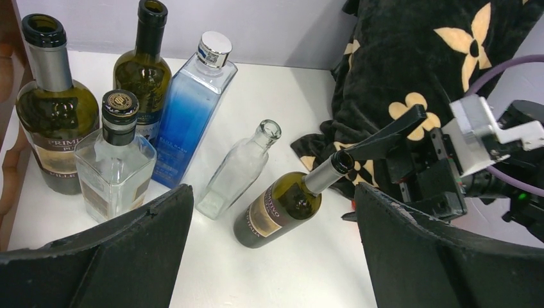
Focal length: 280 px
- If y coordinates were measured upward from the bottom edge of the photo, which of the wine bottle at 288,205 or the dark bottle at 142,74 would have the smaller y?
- The wine bottle.
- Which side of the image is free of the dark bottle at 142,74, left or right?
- Right.
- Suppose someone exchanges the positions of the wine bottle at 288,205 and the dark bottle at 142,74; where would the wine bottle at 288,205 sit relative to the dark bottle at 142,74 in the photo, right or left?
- Left.
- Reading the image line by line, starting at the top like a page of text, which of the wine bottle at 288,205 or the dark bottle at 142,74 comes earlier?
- The dark bottle.
